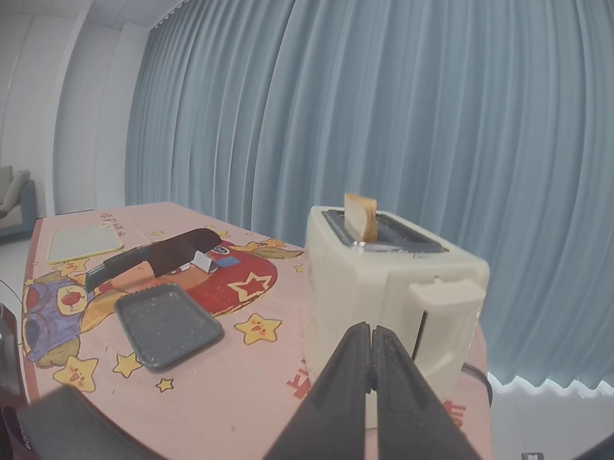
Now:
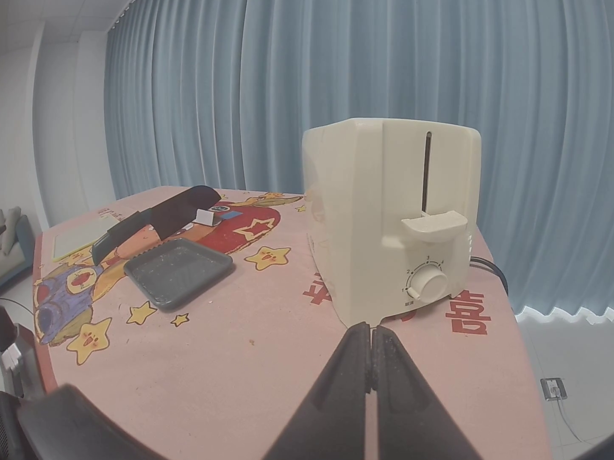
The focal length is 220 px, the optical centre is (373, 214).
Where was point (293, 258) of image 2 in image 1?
[282, 335]
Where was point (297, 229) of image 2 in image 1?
[291, 296]
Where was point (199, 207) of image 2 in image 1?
[198, 249]
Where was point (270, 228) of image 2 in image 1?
[265, 290]
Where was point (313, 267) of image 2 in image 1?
[301, 351]
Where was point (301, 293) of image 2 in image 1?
[285, 381]
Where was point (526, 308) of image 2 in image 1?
[517, 378]
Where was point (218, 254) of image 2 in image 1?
[207, 314]
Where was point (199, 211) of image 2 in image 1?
[198, 254]
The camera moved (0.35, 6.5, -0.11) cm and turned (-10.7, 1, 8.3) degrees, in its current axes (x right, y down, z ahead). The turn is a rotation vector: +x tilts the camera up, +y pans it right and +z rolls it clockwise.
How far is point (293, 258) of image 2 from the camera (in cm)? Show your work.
Match in image 1: (282, 335)
Lens distortion: too large to triangulate
Depth by eye ≈ 27.2 cm
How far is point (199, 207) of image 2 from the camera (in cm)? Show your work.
Match in image 1: (198, 249)
Lens distortion: too large to triangulate
Depth by eye ≈ 36.7 cm
